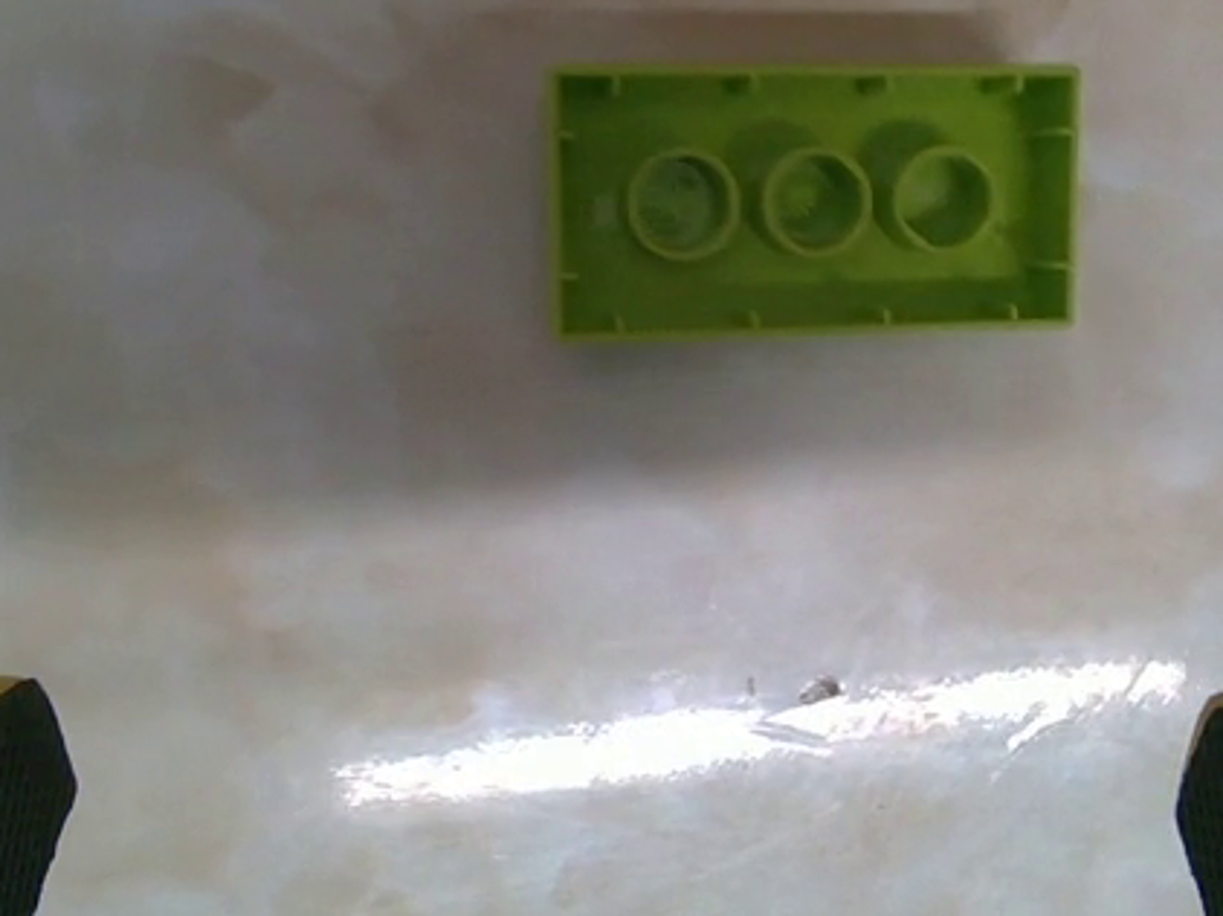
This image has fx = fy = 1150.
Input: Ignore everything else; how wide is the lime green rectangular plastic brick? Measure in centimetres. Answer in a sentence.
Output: I'd say 3.1 cm.
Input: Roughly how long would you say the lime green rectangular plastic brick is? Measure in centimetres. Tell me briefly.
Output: About 6.3 cm.
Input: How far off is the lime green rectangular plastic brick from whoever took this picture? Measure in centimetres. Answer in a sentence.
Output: The depth is 13.4 cm.
